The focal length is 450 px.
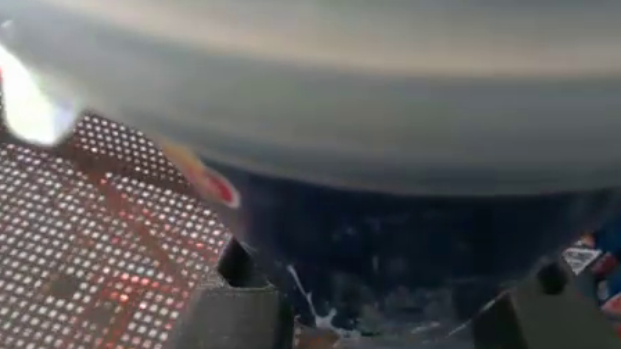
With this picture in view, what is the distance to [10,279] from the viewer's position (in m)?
0.463

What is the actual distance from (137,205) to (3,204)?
134 millimetres

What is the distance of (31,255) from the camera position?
476mm

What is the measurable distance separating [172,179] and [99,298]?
140 mm

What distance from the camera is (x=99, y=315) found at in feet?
1.482

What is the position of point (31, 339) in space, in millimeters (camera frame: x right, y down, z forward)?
(-254, 151, 436)

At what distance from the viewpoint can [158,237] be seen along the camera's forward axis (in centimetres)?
49.5

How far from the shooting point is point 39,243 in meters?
0.483

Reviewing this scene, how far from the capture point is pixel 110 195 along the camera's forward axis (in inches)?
20.18

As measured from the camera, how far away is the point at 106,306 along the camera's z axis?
45.6 centimetres

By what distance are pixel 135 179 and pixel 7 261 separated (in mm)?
141

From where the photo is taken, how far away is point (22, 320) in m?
0.444

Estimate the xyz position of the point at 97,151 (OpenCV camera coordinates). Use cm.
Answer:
(-23.2, -2.5, 52.3)

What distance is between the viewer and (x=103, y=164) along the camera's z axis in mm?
528

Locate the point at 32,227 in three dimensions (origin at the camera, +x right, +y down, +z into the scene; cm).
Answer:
(-28.3, 5.5, 49.0)
